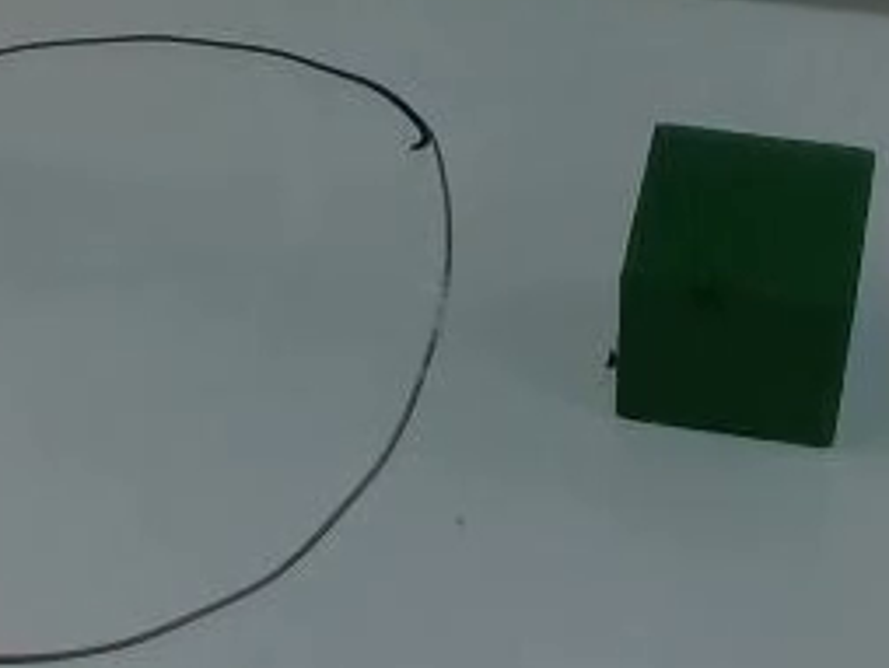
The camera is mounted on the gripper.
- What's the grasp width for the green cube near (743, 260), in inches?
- Just about 2 inches.
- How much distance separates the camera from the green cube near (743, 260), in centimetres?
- The green cube near (743, 260) sits about 45 centimetres away.
